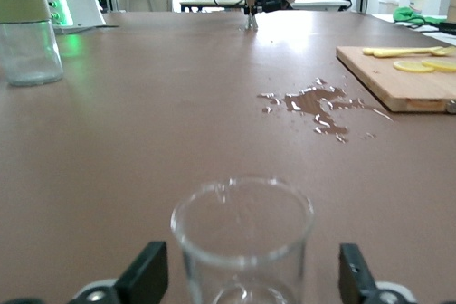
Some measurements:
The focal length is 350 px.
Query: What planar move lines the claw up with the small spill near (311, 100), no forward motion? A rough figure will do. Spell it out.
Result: right: five centimetres, then up: six centimetres
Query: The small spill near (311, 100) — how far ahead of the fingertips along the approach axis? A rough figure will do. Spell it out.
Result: twenty-seven centimetres
